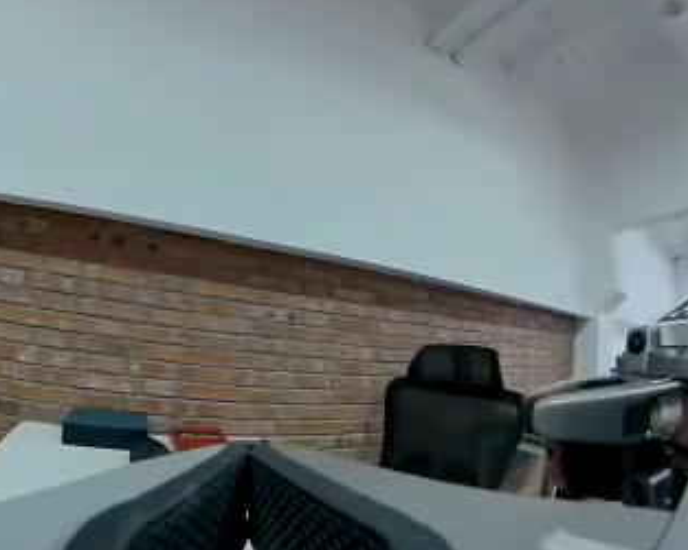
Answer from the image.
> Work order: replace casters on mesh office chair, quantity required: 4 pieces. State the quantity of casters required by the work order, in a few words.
4 pieces
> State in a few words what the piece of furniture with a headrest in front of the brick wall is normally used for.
Sitting on
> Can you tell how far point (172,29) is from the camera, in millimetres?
944
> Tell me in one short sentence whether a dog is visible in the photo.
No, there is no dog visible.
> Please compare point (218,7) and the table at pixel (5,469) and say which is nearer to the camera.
table at pixel (5,469)
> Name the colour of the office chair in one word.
Black
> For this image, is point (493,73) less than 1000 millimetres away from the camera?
Nope
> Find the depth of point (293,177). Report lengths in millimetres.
1133
